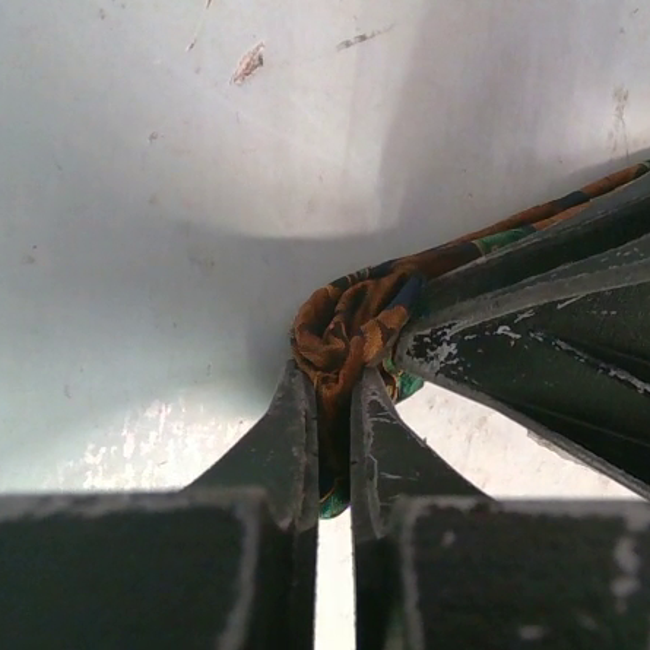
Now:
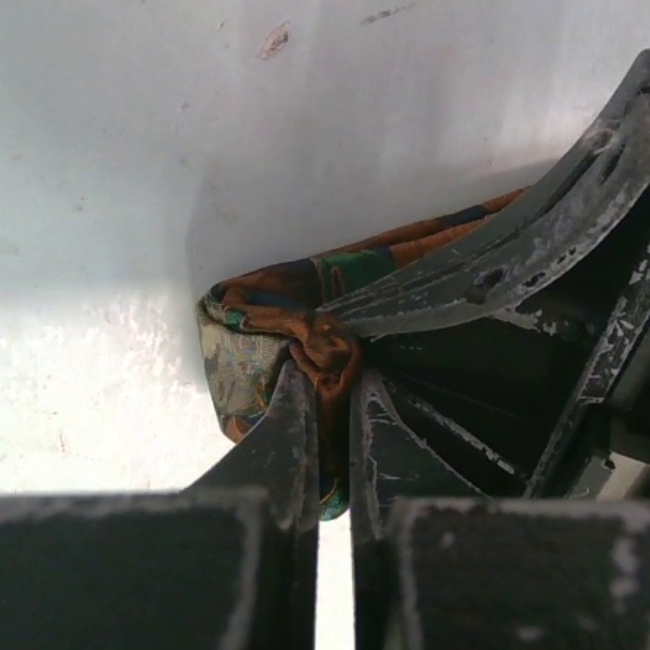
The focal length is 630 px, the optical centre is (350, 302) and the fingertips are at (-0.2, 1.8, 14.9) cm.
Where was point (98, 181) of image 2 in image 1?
[52, 226]
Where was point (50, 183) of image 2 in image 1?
out of view
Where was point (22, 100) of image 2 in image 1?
out of view
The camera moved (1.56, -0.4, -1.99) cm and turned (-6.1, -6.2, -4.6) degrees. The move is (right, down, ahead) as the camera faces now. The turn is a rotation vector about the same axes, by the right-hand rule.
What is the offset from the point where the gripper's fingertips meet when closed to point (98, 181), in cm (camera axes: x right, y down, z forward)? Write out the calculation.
In image 1: (52, 226)
Lens distortion: small
Without the rotation = (52, 226) rotated by (6.1, 6.2, 4.6) degrees = (136, 141)
Parallax in y = 141 − 181 = -40 px
Pixels from centre = 141 − 302 = -161 px
Depth = (focal length × move down − pixels from centre × move ahead) ÷ parallax = (630 × (-0.4) − (-161) × (-1.99)) ÷ (-40) = (-252 − 320.39) ÷ (-40) = -572.39 ÷ (-40) = 14.3 cm
Right of the camera = (x − centre x) × depth ÷ focal length = (98 − 350) × 14.3 ÷ 630 = -5.7 cm
Down from the camera = (y − centre y) × depth ÷ focal length = (181 − 302) × 14.3 ÷ 630 = -2.7 cm
Offset = (right, down, depth) − fingertips = (-5.7, -2.7, 14.3) − (-0.2, 1.8, 14.9) = (-5.5, -4.5, -0.6) cm
Is that point where the fingertips would close? no
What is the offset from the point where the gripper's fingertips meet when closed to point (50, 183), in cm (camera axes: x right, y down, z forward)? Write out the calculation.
In image 1: out of view, so can't triangulate
Depth by eye ≈ 13.9 cm
Right of the camera = (x − centre x) × depth ÷ focal length = (50 − 350) × 13.9 ÷ 630 = -6.6 cm
Down from the camera = (y − centre y) × depth ÷ focal length = (183 − 302) × 13.9 ÷ 630 = -2.6 cm
Offset = (right, down, depth) − fingertips = (-6.6, -2.6, 13.9) − (-0.2, 1.8, 14.9) = (-6.4, -4.4, -1.0) cm
Is that point where the fingertips would close? no
